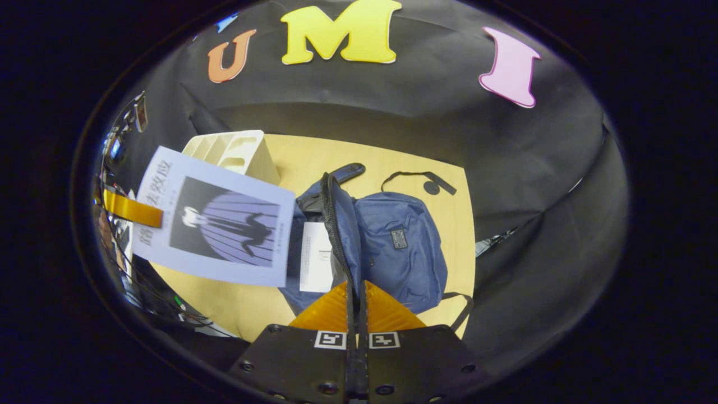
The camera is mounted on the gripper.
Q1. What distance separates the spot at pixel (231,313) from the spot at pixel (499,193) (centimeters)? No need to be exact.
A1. 103 centimeters

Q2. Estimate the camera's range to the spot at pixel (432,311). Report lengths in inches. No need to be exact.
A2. 15 inches

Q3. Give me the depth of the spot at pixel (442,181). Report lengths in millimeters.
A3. 568 millimeters

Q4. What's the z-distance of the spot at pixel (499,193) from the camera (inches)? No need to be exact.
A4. 23 inches

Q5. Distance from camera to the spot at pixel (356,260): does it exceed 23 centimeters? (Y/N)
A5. N

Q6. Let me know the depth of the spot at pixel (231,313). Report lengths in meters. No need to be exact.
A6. 0.35 meters

